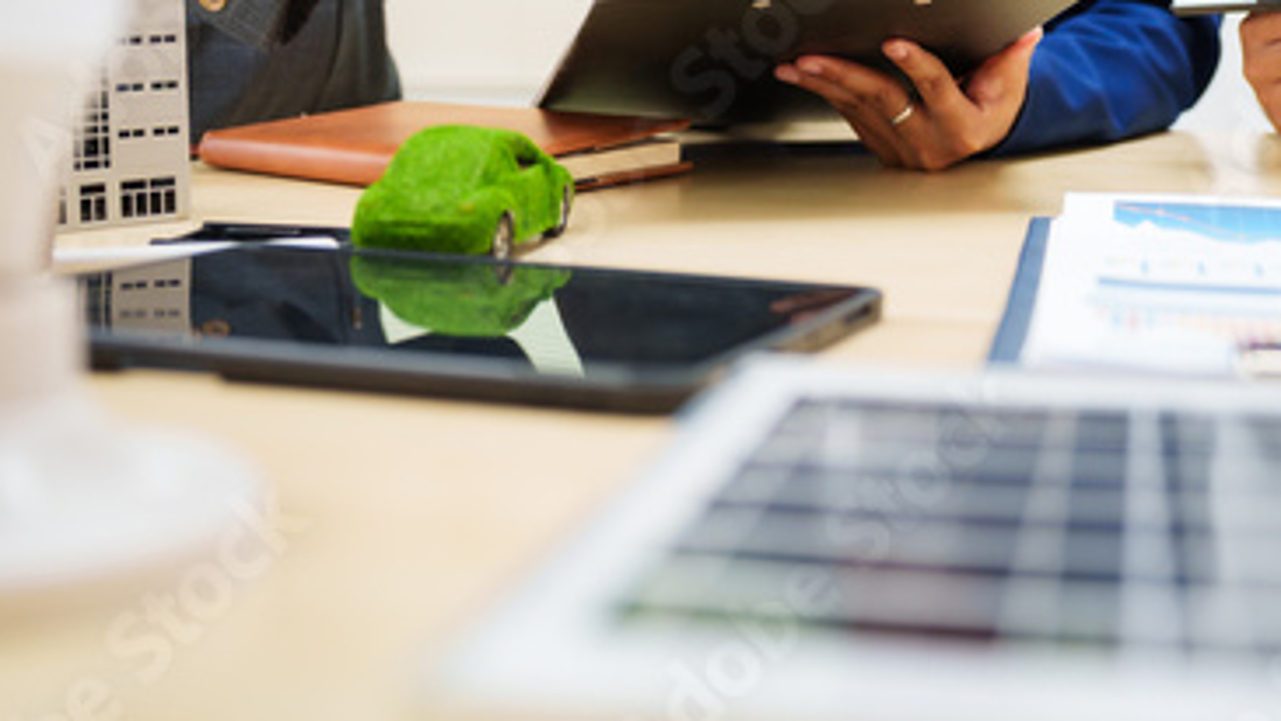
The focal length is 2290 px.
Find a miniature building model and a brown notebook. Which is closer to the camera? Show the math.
Miniature building model: pixel (138, 78), depth: about 90.9 cm
Brown notebook: pixel (400, 120), depth: about 109.0 cm
Comparison: 90.9 < 109.0
Closer: miniature building model
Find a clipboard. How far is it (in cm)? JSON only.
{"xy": [778, 26], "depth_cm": 95.8}
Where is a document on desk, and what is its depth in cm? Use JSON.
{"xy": [1240, 299], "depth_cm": 74.7}
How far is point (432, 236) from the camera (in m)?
0.809
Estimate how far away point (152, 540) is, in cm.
54.5
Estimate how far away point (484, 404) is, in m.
0.653
